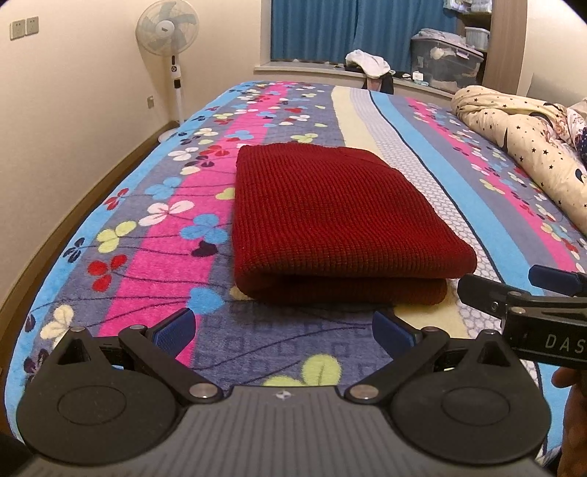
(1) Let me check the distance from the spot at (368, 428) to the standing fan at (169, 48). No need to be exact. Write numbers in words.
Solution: Two thousand forty-two millimetres.
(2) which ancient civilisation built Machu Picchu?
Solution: Machu Picchu was built by the Inca.
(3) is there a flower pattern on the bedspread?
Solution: Yes, there is
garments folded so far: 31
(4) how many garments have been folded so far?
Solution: 31 garments have been folded so far.
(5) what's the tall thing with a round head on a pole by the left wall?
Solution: A standing fan
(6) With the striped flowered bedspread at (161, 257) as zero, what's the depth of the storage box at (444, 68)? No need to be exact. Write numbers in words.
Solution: One thousand two hundred fifty-nine millimetres.
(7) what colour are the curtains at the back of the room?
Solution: Blue
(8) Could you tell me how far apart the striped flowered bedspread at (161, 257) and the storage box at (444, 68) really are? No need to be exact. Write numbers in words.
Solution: Two thousand three hundred seventy-five millimetres.
